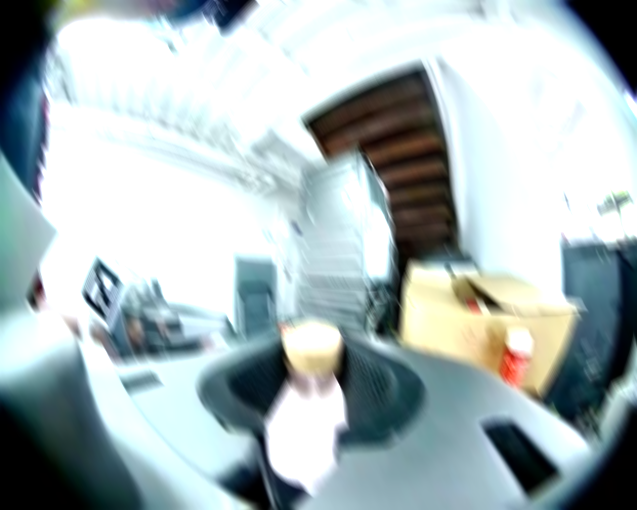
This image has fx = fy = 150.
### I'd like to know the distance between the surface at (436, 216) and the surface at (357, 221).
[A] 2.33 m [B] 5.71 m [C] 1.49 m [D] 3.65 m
C

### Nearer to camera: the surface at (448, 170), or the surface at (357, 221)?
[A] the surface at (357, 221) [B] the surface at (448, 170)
A

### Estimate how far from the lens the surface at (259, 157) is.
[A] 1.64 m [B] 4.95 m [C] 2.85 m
A

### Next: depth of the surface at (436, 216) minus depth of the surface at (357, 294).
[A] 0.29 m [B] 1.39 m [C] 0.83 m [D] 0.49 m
C

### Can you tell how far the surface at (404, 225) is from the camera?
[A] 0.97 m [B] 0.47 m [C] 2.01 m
C

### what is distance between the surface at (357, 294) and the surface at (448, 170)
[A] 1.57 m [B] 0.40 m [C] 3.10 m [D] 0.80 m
A

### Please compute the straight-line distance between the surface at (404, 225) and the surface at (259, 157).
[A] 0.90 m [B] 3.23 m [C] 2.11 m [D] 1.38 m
C

